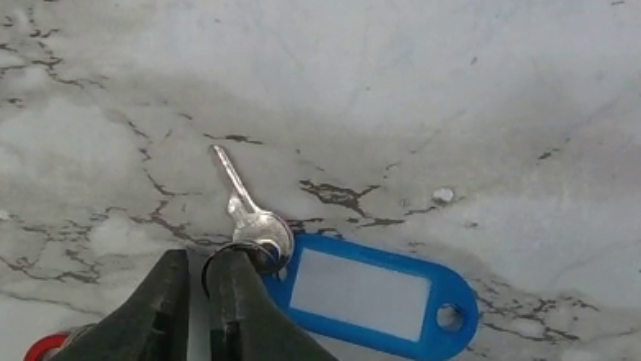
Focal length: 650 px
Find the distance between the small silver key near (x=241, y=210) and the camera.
153 mm or so.
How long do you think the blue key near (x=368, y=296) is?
Roughly 47 mm.
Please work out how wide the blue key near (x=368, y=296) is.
About 23 mm, judging by the image.
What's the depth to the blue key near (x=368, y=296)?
Looks like 150 mm.
